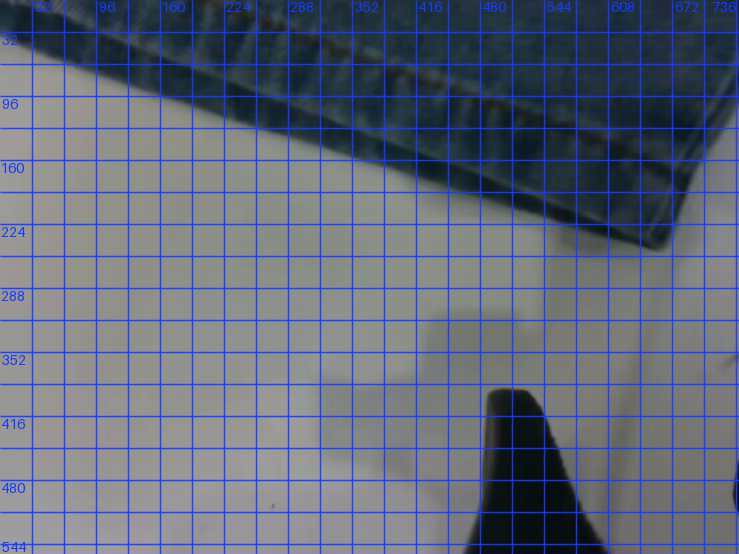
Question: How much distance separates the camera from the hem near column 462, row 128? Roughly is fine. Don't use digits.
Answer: eighteen centimetres

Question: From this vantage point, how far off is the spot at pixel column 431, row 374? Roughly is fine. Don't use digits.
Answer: nineteen centimetres

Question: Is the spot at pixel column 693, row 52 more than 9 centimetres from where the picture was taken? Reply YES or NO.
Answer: YES

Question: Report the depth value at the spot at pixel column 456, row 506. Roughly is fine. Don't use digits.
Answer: twenty centimetres

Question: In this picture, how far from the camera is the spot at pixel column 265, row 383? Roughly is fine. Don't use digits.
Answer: twenty centimetres

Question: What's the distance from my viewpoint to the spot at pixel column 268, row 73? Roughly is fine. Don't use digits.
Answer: eighteen centimetres

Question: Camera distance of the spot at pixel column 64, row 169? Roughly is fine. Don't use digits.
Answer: nineteen centimetres

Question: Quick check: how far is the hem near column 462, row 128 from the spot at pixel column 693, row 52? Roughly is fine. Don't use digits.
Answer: five centimetres

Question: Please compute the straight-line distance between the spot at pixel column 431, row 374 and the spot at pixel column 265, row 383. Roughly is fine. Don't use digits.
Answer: five centimetres

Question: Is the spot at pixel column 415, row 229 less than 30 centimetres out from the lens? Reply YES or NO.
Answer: YES

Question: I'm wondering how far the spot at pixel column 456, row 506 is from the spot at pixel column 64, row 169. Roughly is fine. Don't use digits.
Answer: fourteen centimetres

